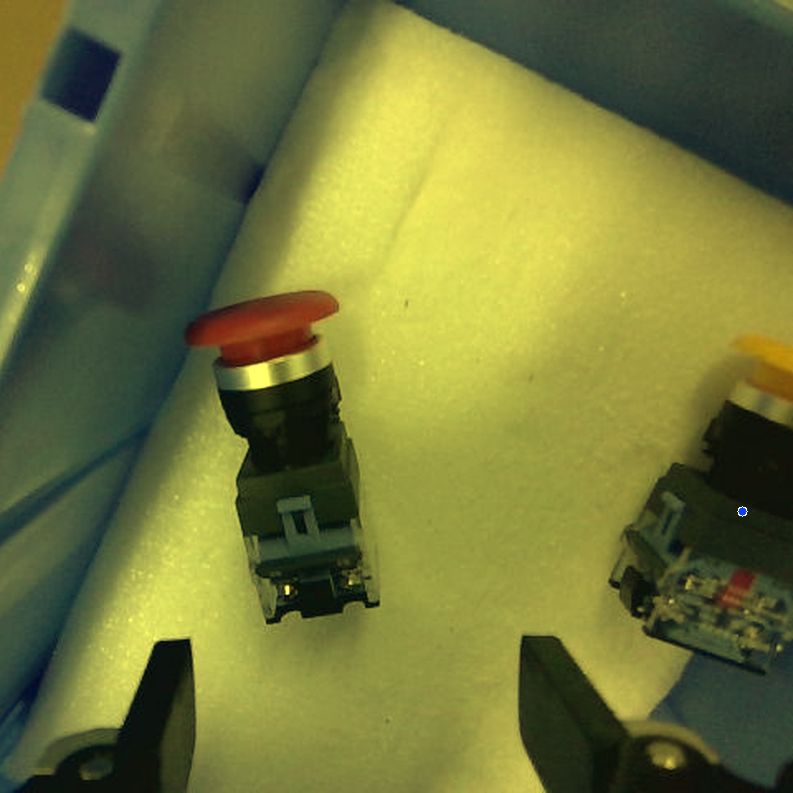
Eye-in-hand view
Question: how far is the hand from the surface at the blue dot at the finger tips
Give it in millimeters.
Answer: Around 102 millimeters.

